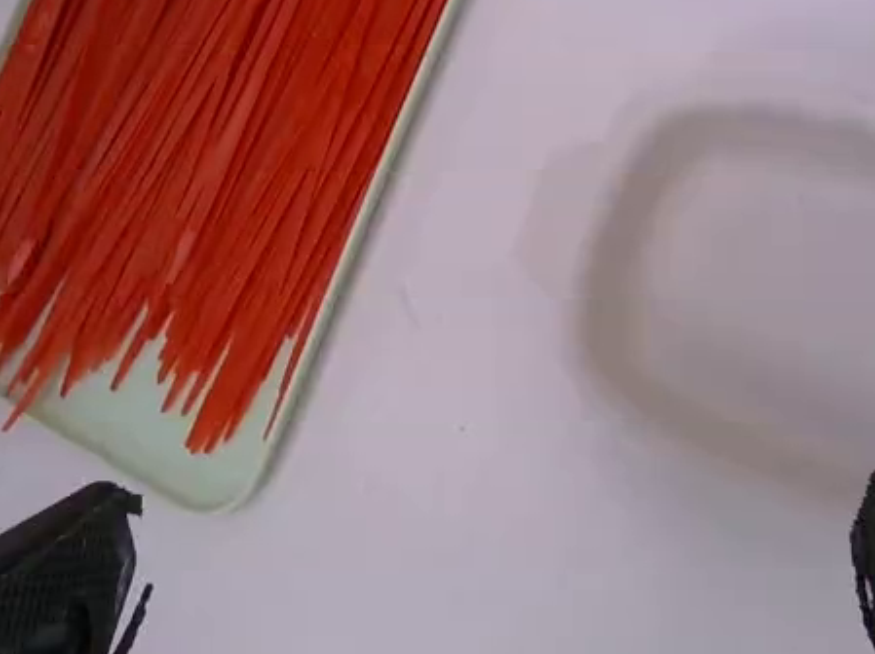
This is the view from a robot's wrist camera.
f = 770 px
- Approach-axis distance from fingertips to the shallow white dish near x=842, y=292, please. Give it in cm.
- The shallow white dish near x=842, y=292: 19.0 cm.
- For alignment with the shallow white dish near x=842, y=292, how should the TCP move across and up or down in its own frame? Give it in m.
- The in-plane displacement from the gripper axis to the shallow white dish near x=842, y=292 amounts to 0.135 m to the right and 0.076 m down.
